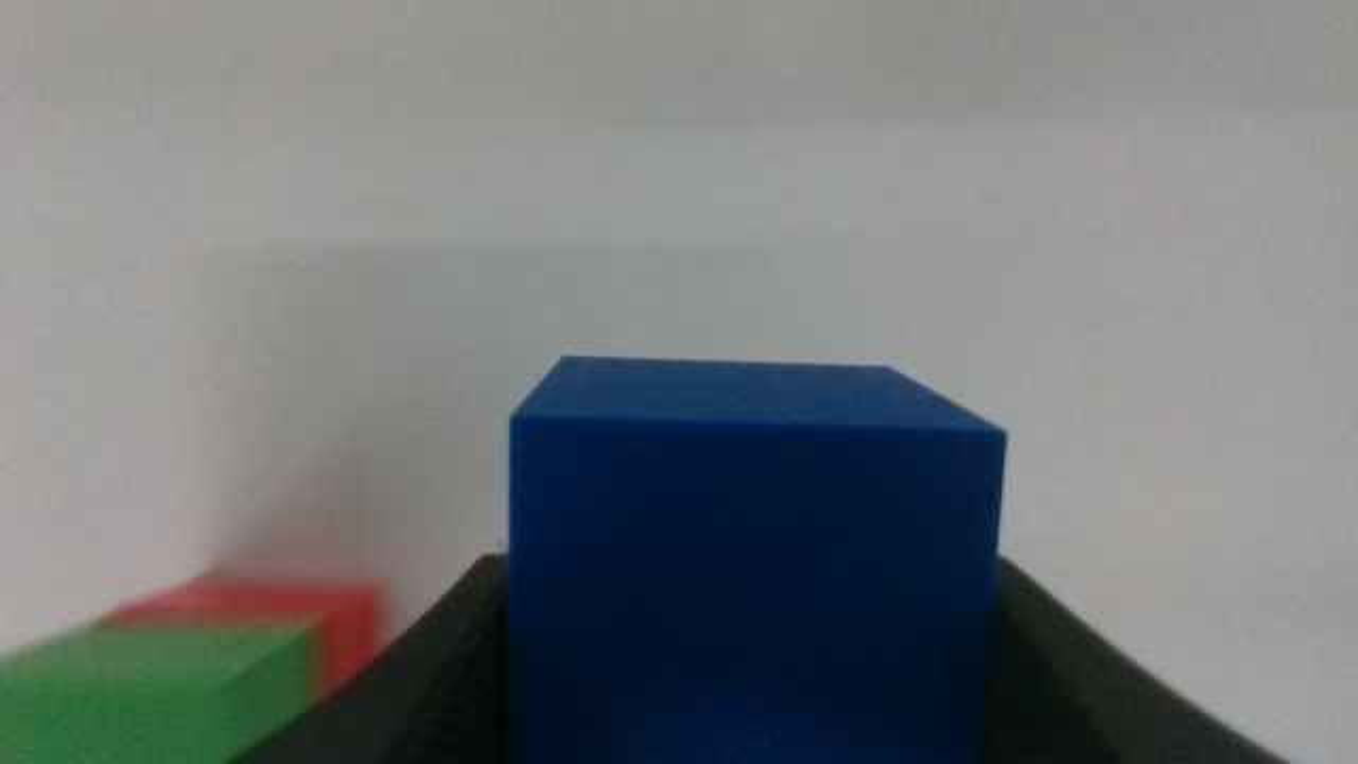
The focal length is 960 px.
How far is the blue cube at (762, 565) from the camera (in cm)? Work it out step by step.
Actual size ≈ 5.3 cm
Edge pixels: (511, 559), (996, 571)
Size in the image = √((996 − 511)² + (571 − 559)²) = 485 px
Depth = focal length × actual size ÷ size in the image = 960 × 5.3 ÷ 485 = 10.5 cm
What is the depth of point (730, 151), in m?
0.285
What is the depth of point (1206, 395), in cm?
29.2
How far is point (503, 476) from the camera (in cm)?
27.3
